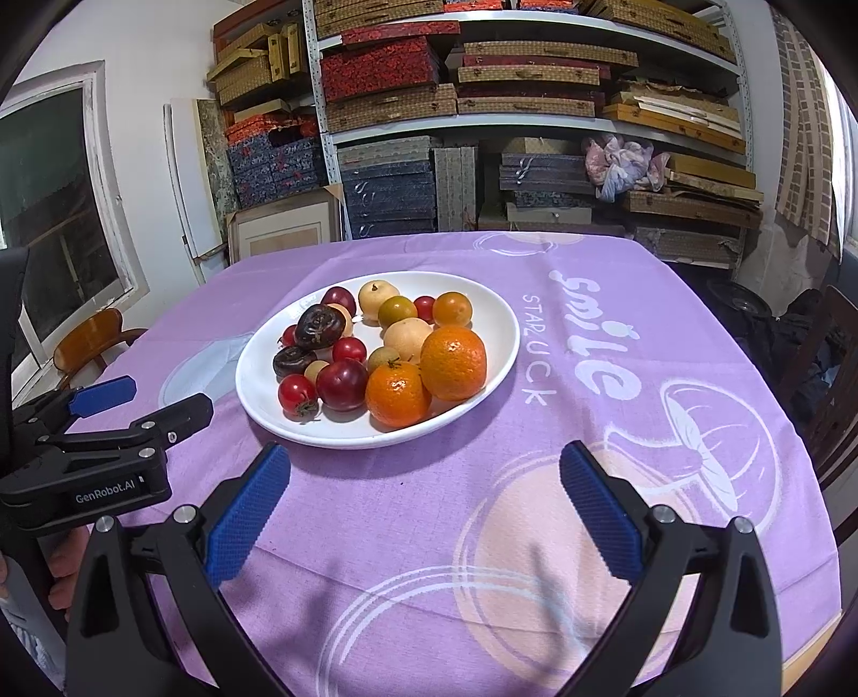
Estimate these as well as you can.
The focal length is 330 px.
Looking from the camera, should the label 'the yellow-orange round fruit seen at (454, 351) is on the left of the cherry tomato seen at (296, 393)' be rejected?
yes

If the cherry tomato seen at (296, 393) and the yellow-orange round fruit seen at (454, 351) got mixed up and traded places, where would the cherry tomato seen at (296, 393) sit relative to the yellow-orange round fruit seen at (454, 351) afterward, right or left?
right

